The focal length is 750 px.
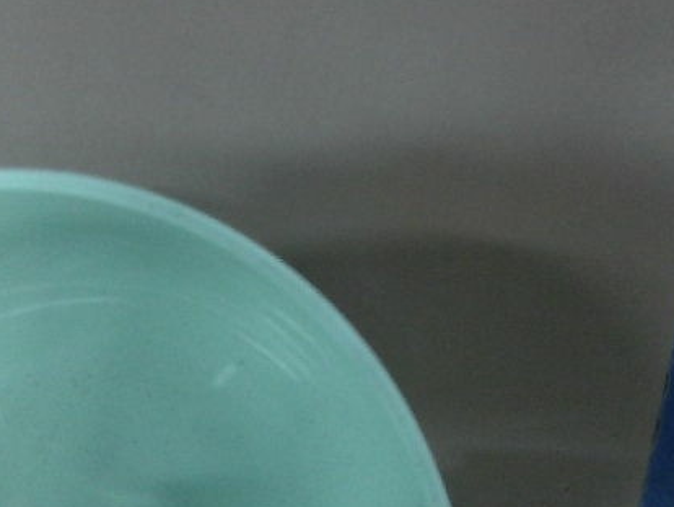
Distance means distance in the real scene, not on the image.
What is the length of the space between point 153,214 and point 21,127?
4.8 cm

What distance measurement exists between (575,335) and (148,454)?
0.354 feet

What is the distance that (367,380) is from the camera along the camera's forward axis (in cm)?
18.1

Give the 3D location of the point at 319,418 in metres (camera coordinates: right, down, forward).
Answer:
(-0.004, 0.040, 0.181)

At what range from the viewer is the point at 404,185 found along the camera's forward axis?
7.06 inches

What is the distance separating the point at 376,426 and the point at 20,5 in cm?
13.0

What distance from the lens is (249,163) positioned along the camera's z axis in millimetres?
183

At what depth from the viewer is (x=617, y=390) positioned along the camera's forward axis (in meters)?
0.179

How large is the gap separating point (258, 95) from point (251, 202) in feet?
0.083

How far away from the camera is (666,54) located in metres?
0.172

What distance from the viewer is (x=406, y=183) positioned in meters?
0.179

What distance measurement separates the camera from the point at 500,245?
0.178 m

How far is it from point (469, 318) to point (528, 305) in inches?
0.57

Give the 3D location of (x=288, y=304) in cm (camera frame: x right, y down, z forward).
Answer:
(-1.1, 1.2, 18.1)

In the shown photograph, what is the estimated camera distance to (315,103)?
18.0 cm

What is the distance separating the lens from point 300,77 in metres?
0.180

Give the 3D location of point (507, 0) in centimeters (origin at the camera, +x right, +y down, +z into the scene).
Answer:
(3.9, -5.8, 17.5)

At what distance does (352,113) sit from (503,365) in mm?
71
